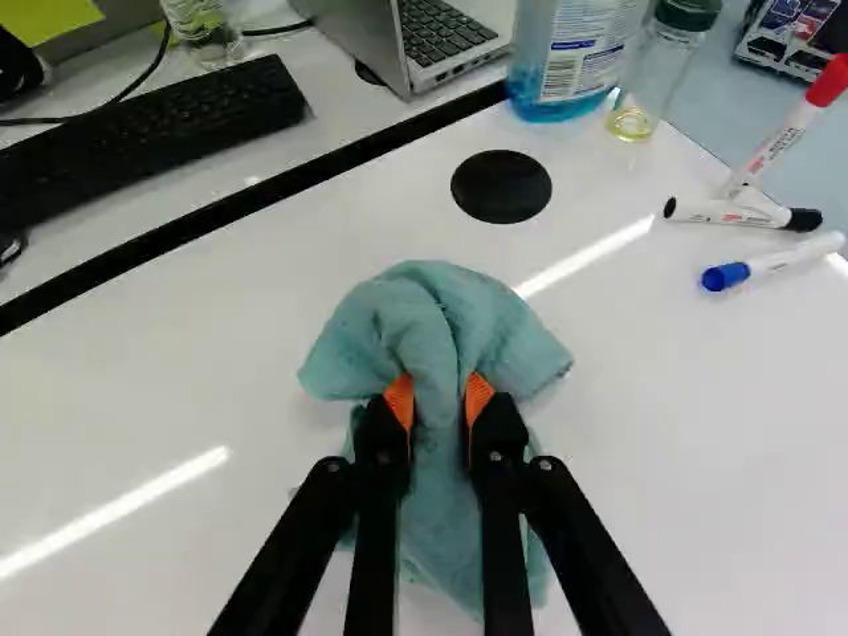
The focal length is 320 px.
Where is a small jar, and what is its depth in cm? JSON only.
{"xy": [676, 32], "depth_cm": 22.1}
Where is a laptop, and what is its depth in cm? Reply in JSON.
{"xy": [416, 45], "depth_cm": 33.9}
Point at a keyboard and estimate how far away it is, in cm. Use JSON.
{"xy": [113, 146], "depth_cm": 27.9}
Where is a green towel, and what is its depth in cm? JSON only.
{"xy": [437, 321], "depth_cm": 14.1}
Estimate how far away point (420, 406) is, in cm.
13.3
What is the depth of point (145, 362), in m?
0.23
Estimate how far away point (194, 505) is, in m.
0.19
